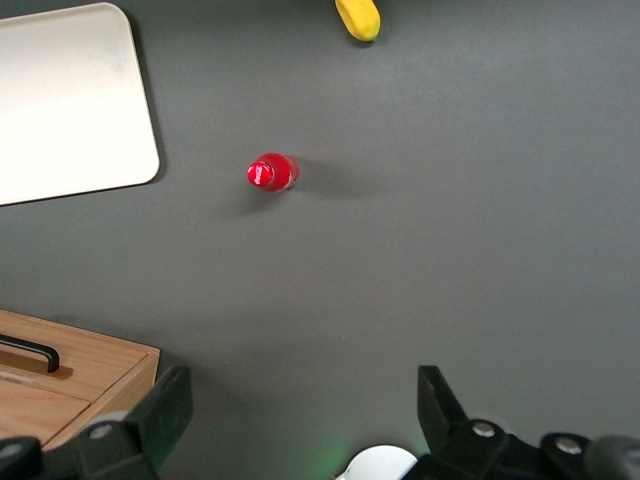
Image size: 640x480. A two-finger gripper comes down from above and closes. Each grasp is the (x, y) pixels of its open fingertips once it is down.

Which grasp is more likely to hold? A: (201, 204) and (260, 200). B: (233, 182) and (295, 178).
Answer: B

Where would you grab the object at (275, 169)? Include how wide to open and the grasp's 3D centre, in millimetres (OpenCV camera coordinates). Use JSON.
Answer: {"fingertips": [[266, 152], [269, 195]], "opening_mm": 50, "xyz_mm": [-67, -79, 459]}

